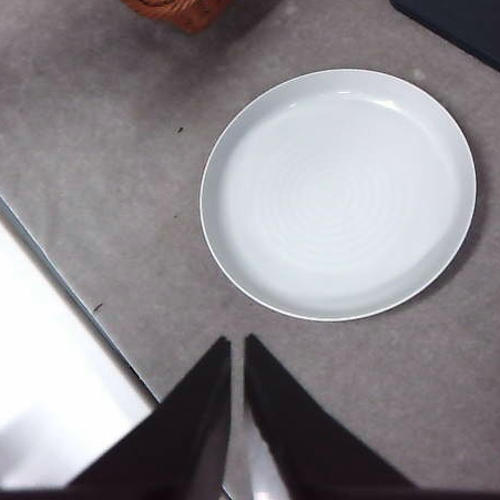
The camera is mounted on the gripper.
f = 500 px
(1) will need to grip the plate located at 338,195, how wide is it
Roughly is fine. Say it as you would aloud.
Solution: One hundred eighty-four millimetres.
